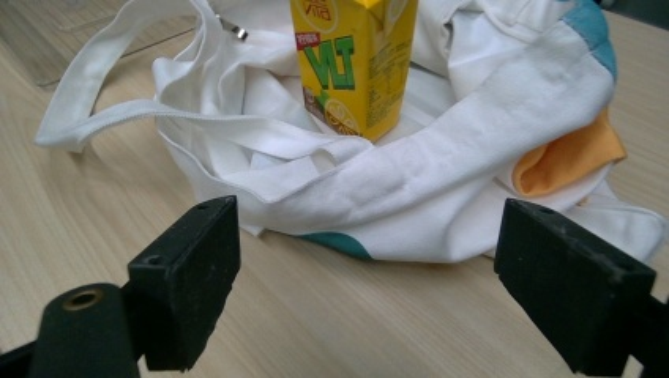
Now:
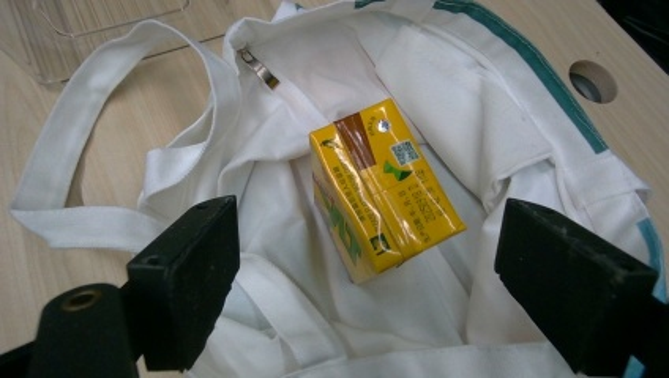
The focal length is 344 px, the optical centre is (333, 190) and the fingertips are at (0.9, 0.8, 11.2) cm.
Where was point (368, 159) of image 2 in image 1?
out of view
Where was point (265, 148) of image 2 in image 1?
[252, 58]
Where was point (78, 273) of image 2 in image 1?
[105, 204]
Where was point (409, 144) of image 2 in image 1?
out of view
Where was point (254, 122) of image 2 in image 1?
[235, 54]
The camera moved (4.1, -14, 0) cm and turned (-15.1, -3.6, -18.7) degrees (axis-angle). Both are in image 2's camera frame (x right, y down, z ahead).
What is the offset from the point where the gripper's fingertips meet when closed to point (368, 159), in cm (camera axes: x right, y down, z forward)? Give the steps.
Same point in image 1: out of view, so can't triangulate
Estimated depth: about 13.9 cm
Right of the camera = (x - centre x) * depth / focal length = (368 - 333) * 13.9 / 344 = 1.4 cm
Down from the camera = (y - centre y) * depth / focal length = (159 - 190) * 13.9 / 344 = -1.3 cm
Offset = (right, down, depth) - fingertips = (1.4, -1.3, 13.9) - (0.9, 0.8, 11.2) = (0.5, -2.1, 2.7) cm
If I closed now, would that point be between the fingertips? no
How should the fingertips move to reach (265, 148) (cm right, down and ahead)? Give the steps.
Same point in image 1: (252, 58)
Lens distortion: small
Without the rotation = (252, 58) rotated by (15.1, 3.6, 18.7) degrees = (333, -77)
Shift in y = -77 - 148 = -225 px
Pixels from centre = -77 - 190 = -267 px
Depth = (focal length * move down - pixels from centre * move ahead) / shift = (344 * (-14) - (-267) * 0) / (-225) = (-4816 - 0) / (-225) = -4816 / (-225) = 21.4 cm
Right of the camera = (x - centre x) * depth / focal length = (265 - 333) * 21.4 / 344 = -4.2 cm
Down from the camera = (y - centre y) * depth / focal length = (148 - 190) * 21.4 / 344 = -2.6 cm
Offset = (right, down, depth) - fingertips = (-4.2, -2.6, 21.4) - (0.9, 0.8, 11.2) = (-5.1, -3.4, 10.2) cm
If I closed now, would that point be between the fingertips? no
